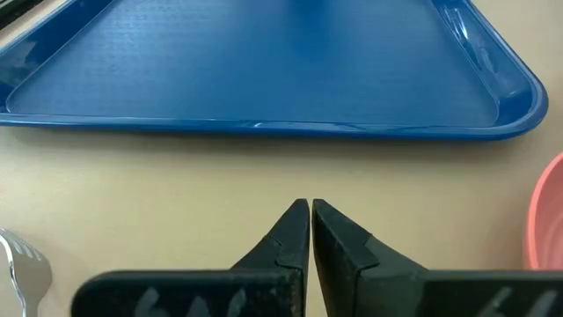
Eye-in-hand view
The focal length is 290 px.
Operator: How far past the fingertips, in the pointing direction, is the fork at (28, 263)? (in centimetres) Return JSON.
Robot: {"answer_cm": 3.8}
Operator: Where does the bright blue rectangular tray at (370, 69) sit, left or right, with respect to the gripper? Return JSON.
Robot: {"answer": "right"}
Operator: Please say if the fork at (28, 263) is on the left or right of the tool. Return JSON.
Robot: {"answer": "left"}
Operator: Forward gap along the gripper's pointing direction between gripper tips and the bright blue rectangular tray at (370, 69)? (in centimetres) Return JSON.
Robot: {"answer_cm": 18.5}
